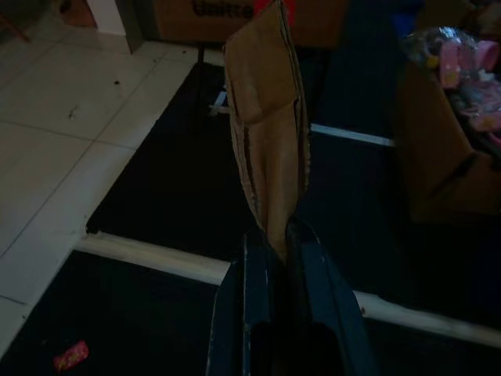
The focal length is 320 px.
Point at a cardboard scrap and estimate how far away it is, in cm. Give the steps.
Position in the image: (270, 117)
Endpoints: (231, 135), (307, 125)
Size in the image = sqrt((307 - 231)**2 + (135 - 125)**2) = 77 px
True size ~ 3.0 cm
Depth = focal length * true size / size in the image = 320 * 3.0 / 77 = 12.5 cm
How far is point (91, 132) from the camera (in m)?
1.165
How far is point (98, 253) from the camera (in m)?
0.877
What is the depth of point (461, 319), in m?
0.772
